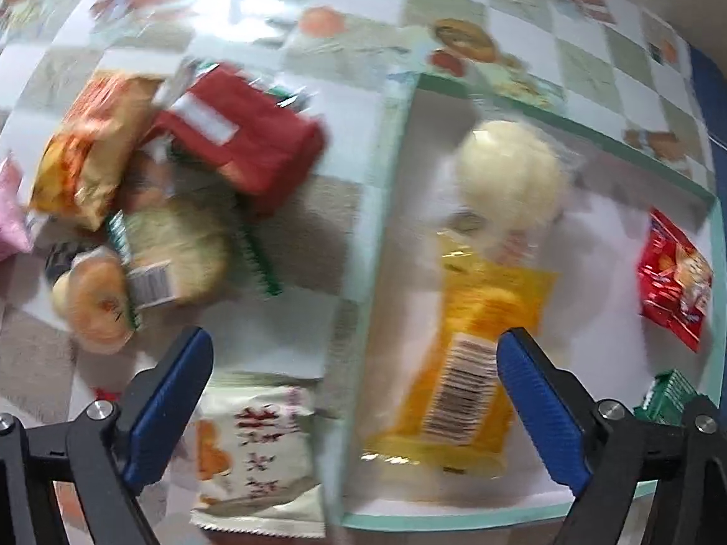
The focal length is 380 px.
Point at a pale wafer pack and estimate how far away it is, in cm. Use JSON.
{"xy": [174, 251], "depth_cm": 16.3}
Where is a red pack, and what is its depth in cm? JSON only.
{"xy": [242, 135], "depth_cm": 15.0}
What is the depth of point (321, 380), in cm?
17.6
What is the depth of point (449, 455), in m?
0.144
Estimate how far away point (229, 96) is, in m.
0.151
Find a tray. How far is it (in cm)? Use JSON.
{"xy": [479, 521], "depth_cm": 14.0}
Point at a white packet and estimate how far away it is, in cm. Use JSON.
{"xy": [258, 459], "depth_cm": 14.6}
